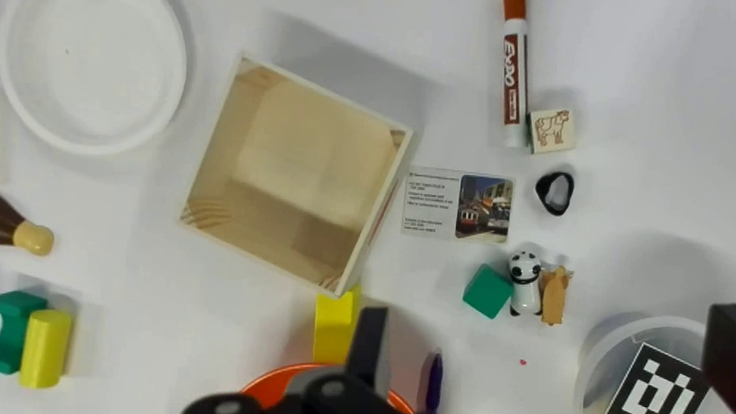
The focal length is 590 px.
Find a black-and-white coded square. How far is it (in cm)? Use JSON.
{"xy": [655, 392], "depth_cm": 40.7}
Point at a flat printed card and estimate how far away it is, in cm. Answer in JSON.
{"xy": [458, 204], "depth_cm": 47.5}
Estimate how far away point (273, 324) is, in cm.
50.3
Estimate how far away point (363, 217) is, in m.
0.479
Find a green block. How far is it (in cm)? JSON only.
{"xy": [487, 291], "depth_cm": 45.7}
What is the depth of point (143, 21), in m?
0.461
